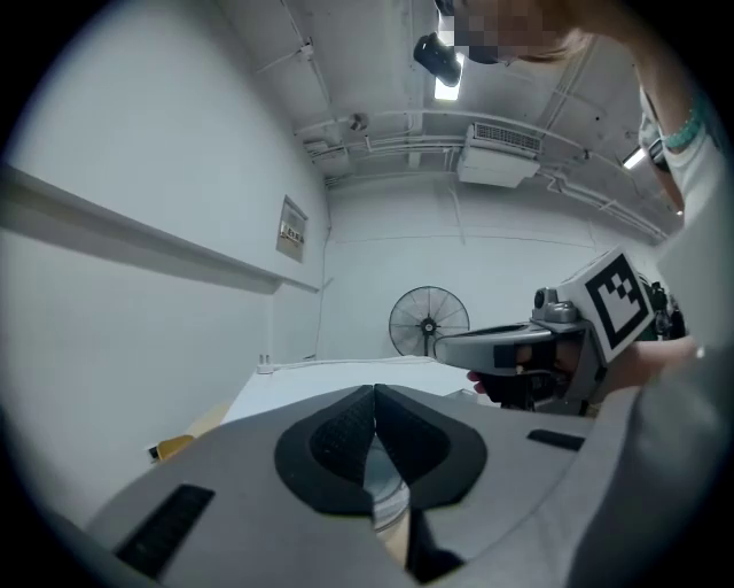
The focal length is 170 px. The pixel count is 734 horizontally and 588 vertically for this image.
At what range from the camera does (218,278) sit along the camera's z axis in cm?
90.1

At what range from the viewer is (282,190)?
129.2 cm

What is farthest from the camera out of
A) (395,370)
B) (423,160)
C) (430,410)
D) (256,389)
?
(423,160)

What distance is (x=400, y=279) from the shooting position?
1.941 metres

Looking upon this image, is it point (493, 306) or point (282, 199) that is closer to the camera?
point (282, 199)

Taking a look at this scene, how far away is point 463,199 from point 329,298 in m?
2.139

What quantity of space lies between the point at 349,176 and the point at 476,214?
1738 millimetres

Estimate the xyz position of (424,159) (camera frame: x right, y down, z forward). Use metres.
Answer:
(0.749, -1.881, 1.940)

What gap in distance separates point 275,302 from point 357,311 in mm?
886

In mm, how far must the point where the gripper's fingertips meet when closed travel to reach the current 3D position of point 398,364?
335

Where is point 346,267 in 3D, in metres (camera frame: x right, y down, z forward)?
(-0.280, -0.358, 2.065)

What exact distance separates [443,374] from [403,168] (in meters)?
2.571

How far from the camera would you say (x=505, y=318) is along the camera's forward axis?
167.5 cm

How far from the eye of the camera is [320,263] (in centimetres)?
205.4

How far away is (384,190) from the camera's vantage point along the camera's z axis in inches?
83.09

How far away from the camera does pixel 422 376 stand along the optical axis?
0.333 m

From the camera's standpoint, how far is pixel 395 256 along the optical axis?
1991 millimetres

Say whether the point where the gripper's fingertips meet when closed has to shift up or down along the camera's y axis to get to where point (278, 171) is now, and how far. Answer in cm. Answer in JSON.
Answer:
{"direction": "up", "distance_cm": 113.1}

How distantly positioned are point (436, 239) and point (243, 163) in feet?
6.515

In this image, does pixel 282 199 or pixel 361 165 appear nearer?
pixel 282 199

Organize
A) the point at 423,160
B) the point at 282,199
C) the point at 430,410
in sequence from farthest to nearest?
the point at 423,160 → the point at 282,199 → the point at 430,410

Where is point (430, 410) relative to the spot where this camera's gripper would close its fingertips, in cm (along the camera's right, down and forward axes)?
(2.0, 0.0, -4.0)

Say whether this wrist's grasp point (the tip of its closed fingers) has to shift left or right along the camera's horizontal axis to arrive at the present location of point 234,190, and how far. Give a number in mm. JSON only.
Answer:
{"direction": "left", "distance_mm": 863}

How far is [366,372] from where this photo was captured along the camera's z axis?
363mm

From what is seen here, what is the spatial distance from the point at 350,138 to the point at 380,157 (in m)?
0.549

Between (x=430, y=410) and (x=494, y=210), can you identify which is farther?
(x=494, y=210)

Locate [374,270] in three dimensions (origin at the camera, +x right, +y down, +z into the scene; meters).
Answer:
(0.052, -0.305, 2.006)
